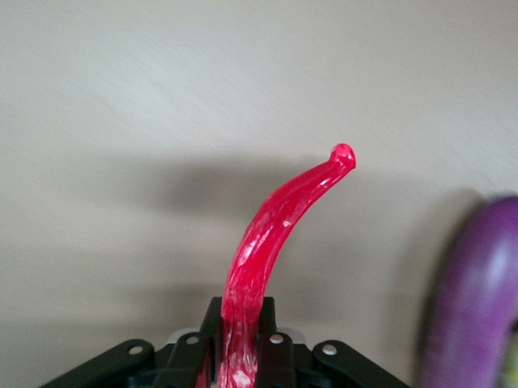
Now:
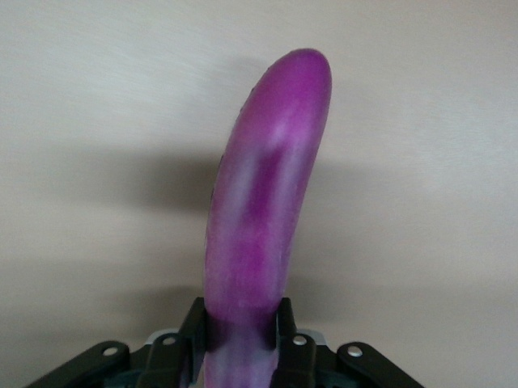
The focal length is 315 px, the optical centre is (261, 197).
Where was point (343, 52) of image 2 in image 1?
[457, 137]
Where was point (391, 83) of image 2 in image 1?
[500, 163]
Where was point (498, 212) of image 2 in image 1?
out of view
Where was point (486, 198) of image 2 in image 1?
out of view
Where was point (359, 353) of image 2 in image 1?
on the gripper
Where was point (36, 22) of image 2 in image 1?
[207, 121]
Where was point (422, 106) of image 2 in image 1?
out of view
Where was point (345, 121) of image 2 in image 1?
[455, 197]
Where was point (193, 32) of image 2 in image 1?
[330, 124]
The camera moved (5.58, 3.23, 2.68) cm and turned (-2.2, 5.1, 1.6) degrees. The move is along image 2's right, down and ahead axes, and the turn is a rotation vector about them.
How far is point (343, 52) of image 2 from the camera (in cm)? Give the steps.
In image 1: (457, 137)
Lens distortion: small
Corrected for the turn = (457, 137) rotated by (2.2, -5.1, -1.6) degrees = (420, 123)
Parallax in x = 420 - 343 = 77 px
Pixels from centre = 420 - 261 = 159 px
Depth = (focal length * move right - pixels from centre * move ahead) / parallax = (315 * 5.58 - 159 * 2.68) / 77 = (1757.7 - 426.12) / 77 = 1331.58 / 77 = 17.3 cm
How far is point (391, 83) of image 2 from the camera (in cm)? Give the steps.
In image 1: (500, 163)
Lens distortion: small
Corrected for the turn = (500, 163) rotated by (2.2, -5.1, -1.6) degrees = (458, 147)
Parallax in x = 458 - 391 = 67 px
Pixels from centre = 458 - 261 = 197 px
Depth = (focal length * move right - pixels from centre * move ahead) / parallax = (315 * 5.58 - 197 * 2.68) / 67 = (1757.7 - 527.96) / 67 = 1229.74 / 67 = 18.4 cm
